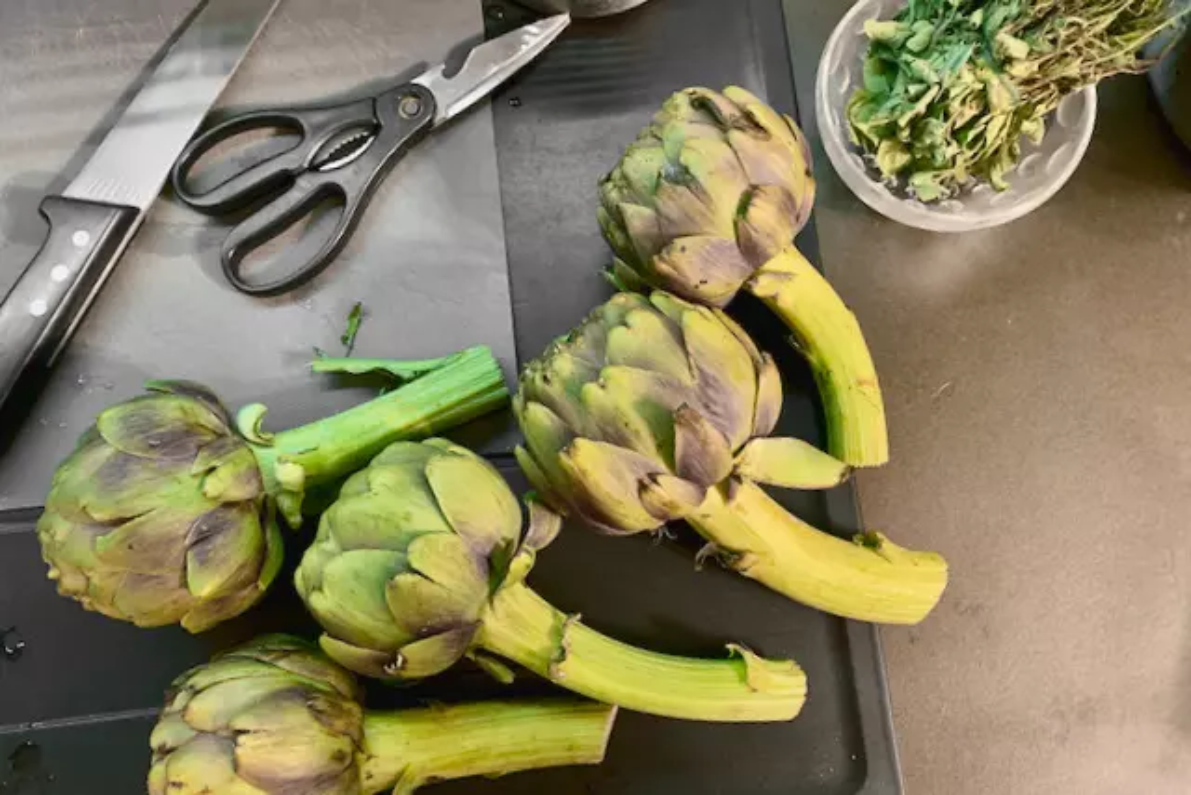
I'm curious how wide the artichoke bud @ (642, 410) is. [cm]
10.8 centimetres or so.
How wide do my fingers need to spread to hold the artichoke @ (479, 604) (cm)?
roughly 7.8 centimetres
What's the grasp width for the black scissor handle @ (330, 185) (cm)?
Looks like 3.4 centimetres.
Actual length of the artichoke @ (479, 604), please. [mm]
Looks like 208 millimetres.
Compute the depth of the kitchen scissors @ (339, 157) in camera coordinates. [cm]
Around 90.4 centimetres.
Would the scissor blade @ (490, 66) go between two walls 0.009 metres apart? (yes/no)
No.
